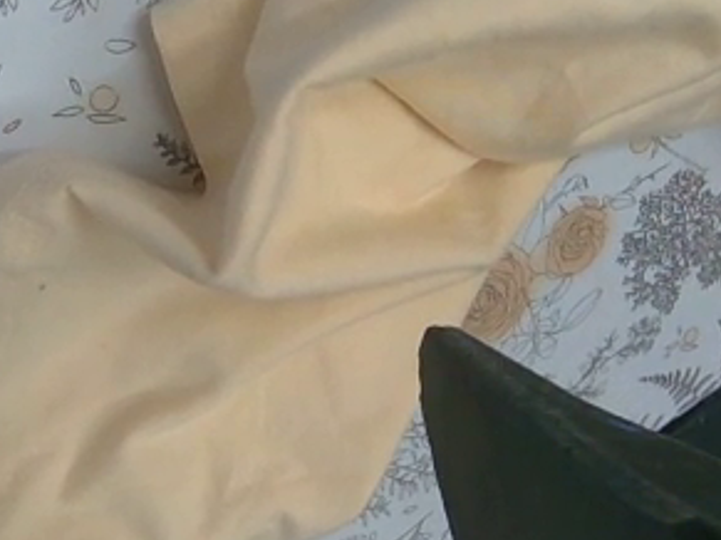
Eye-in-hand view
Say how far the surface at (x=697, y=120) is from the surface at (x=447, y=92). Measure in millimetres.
About 153 millimetres.
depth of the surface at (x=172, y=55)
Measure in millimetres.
About 230 millimetres.
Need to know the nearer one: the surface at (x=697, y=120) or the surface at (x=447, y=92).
The surface at (x=447, y=92).
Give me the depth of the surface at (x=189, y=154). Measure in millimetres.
About 259 millimetres.
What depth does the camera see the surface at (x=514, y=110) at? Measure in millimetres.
About 246 millimetres.
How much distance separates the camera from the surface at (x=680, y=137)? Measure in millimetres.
About 368 millimetres.
